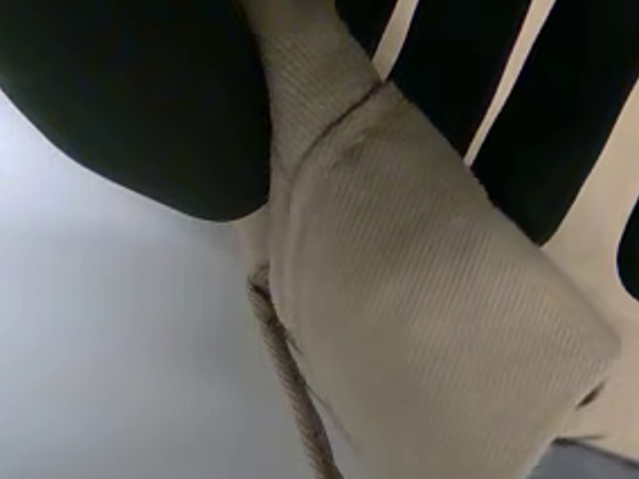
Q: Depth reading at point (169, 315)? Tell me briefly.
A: 30.0 cm.
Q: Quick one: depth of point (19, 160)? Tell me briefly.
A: About 30.2 cm from the camera.
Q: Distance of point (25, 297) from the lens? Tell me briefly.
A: About 28.9 cm.
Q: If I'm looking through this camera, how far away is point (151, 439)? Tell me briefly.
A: Maybe 28.6 cm.
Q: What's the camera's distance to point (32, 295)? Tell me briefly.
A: Roughly 29.0 cm.
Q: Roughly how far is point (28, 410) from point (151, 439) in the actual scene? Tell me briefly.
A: Roughly 3.8 cm in a straight line.
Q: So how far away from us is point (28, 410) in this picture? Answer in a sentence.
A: I'd estimate 27.9 cm.
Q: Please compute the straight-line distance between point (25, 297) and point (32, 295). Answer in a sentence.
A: My estimate is 0.2 cm.
